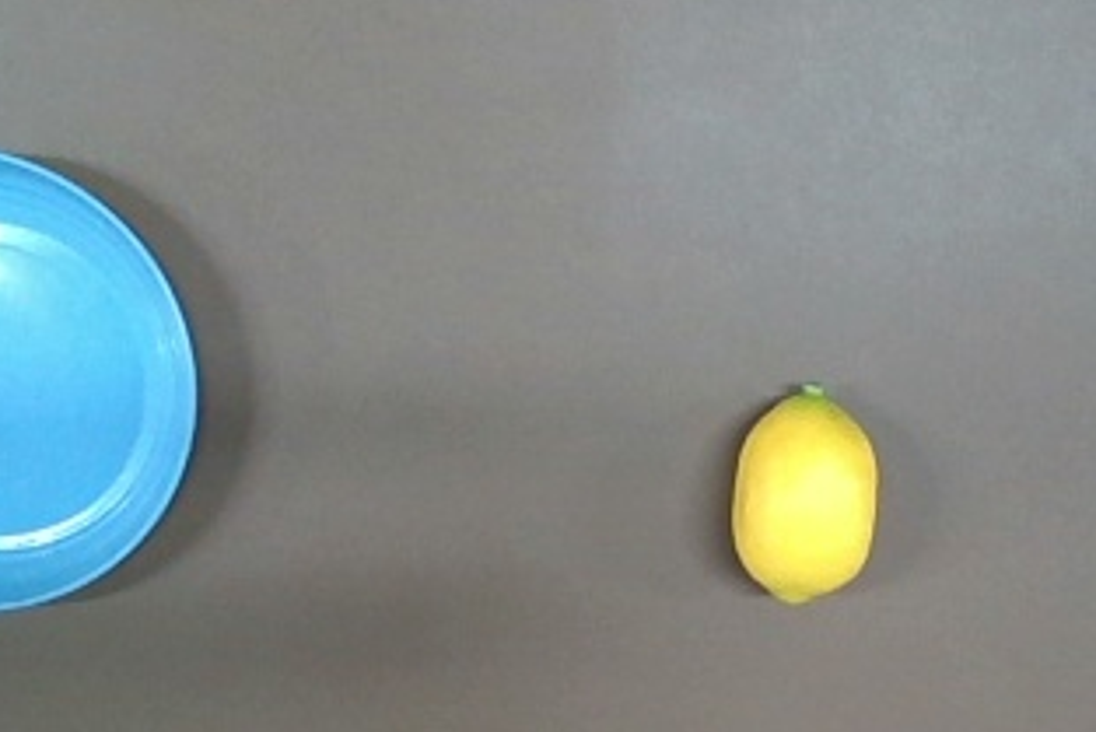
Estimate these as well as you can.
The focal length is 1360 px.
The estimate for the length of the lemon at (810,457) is 0.093 m.
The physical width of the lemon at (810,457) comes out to 0.057 m.
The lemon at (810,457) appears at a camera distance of 0.564 m.
